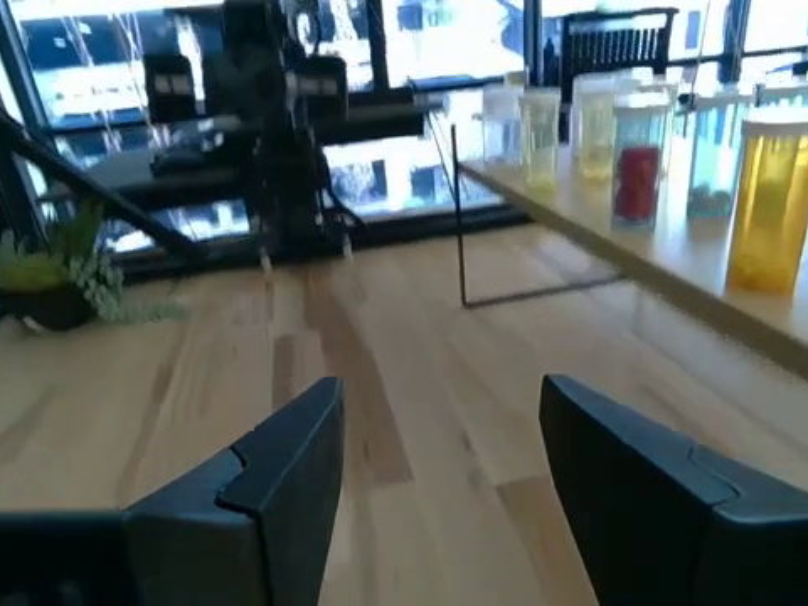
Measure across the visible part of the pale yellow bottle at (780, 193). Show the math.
Actual size ≈ 6.3 cm
Endpoints: (770, 292), (789, 108)
Size in the image = √((789 − 770)² + (292 − 108)²) = 185 px
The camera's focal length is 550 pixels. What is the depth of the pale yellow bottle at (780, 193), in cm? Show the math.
Depth = focal length × actual size ÷ size in the image = 550 × 6.3 ÷ 185 = 18.7 cm
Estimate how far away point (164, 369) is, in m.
0.487
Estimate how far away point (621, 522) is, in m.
0.076
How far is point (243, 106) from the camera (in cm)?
50.2
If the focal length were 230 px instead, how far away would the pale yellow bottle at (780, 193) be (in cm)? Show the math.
Depth = focal length × actual size ÷ size in the image = 230 × 6.3 ÷ 185 = 7.8 cm
